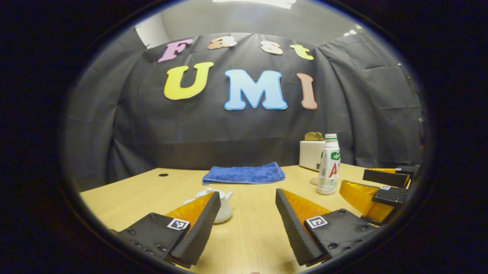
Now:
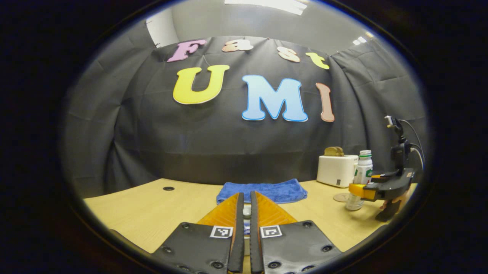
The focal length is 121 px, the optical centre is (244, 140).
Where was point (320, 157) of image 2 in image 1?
[301, 142]
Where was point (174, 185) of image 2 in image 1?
[168, 172]
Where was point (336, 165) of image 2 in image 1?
[315, 149]
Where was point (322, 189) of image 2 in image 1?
[302, 173]
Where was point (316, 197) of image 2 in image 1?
[293, 179]
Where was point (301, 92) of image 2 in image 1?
[281, 82]
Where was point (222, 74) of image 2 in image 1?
[207, 71]
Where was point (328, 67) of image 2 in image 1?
[312, 57]
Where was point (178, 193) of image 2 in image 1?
[170, 179]
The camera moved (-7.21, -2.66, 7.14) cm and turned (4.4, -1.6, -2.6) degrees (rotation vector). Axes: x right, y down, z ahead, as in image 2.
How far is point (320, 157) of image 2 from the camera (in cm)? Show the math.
Match in image 1: (301, 142)
Lens distortion: too large to triangulate
Depth by eye ≈ 57.9 cm
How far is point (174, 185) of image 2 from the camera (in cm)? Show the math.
Match in image 1: (168, 172)
Lens distortion: too large to triangulate
Depth by eye ≈ 51.4 cm
